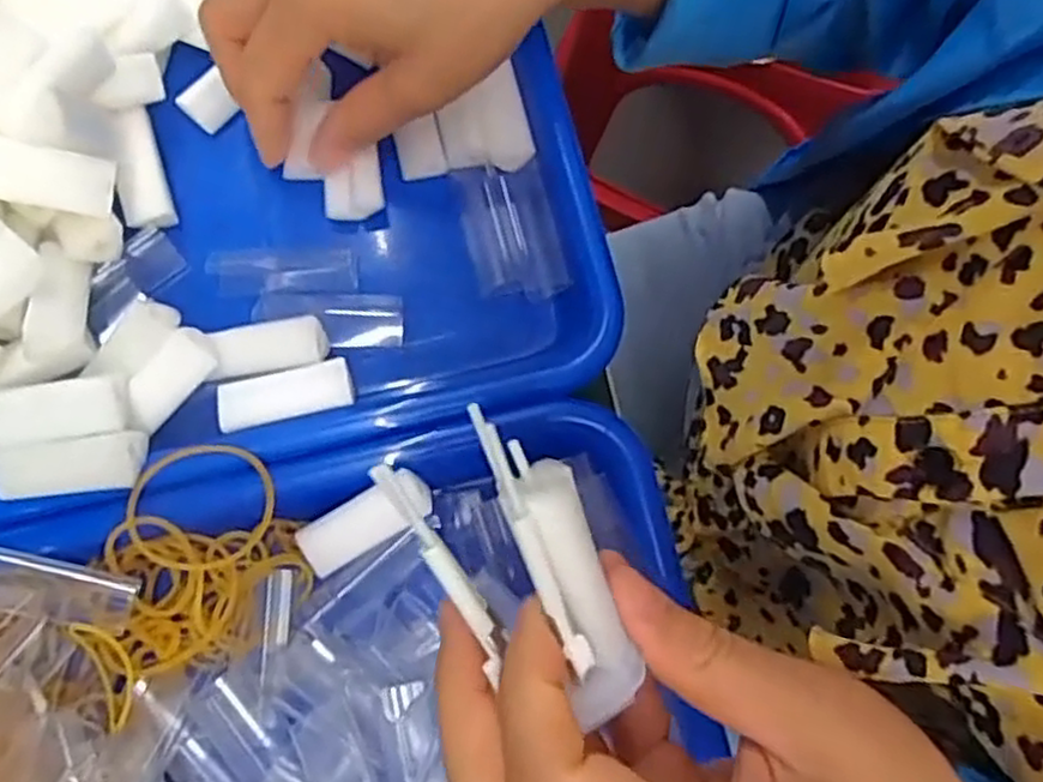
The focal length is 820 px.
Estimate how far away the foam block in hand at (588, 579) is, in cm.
18.5
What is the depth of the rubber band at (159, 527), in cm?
27.0
